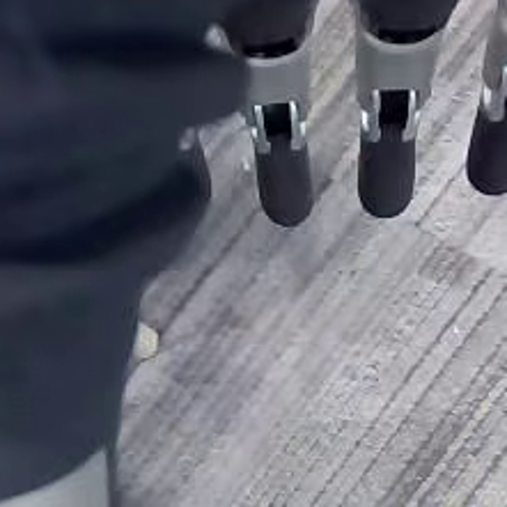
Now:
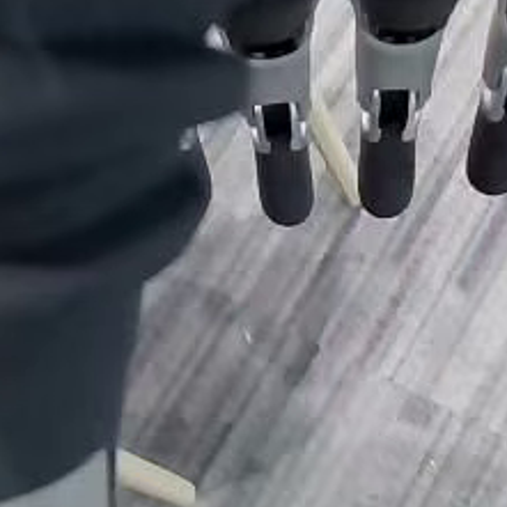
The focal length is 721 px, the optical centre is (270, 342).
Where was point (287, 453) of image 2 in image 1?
[273, 303]
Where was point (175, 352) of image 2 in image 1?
hidden
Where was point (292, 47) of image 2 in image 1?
on the gripper
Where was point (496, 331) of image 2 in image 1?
out of view
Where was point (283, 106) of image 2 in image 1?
on the gripper
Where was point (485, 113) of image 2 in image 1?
on the gripper
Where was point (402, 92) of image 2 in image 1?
on the gripper
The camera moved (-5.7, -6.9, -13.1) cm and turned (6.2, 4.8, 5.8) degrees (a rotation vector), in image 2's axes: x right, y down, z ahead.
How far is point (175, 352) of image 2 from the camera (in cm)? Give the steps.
In image 1: hidden, so can't triangulate
Estimated depth ≈ 72.2 cm
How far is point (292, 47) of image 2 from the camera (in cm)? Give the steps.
In image 1: it moves with the camera, so can't triangulate
Estimated depth ≈ 14.8 cm
